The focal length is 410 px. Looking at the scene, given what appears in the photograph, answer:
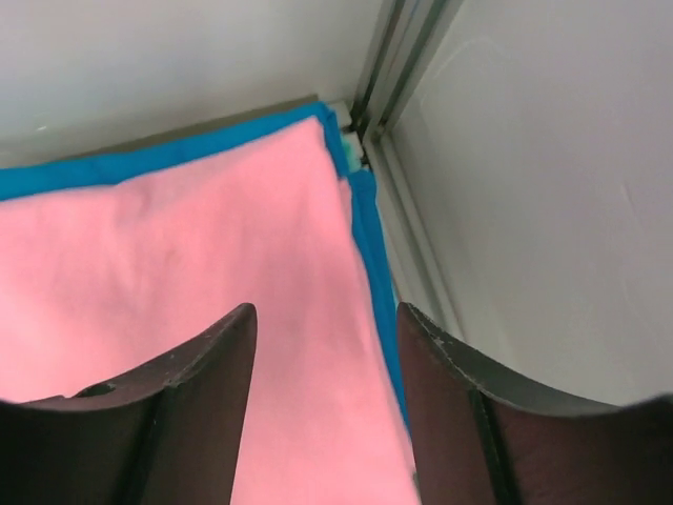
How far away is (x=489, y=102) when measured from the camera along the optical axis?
0.225 m

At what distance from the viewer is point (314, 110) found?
250 mm

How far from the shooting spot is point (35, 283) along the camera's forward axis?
0.696 feet

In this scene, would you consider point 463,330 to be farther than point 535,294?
Yes

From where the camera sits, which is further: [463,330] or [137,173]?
[463,330]

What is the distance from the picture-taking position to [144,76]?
9.47 inches

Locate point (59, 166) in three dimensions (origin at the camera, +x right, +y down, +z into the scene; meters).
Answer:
(-0.167, -0.054, 0.245)

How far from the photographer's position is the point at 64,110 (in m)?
0.247

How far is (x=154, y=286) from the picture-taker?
220 mm

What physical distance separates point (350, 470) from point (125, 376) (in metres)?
0.154

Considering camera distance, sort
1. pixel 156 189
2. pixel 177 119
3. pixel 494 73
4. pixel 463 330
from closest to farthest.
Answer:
pixel 494 73, pixel 156 189, pixel 177 119, pixel 463 330

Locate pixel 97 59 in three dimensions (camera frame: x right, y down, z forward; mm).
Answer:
(-127, -104, 216)

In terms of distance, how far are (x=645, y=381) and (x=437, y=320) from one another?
162mm

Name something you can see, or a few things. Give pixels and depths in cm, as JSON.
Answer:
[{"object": "bright blue t-shirt", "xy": [370, 253], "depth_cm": 24.4}, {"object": "metal corner post", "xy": [394, 63], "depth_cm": 28.2}, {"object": "folded light pink t-shirt", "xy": [179, 274], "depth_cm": 22.4}]

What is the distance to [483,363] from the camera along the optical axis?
93 mm

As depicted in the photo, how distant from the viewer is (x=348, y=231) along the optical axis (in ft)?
0.750

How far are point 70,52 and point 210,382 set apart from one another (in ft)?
0.667

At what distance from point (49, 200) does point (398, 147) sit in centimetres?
25.6
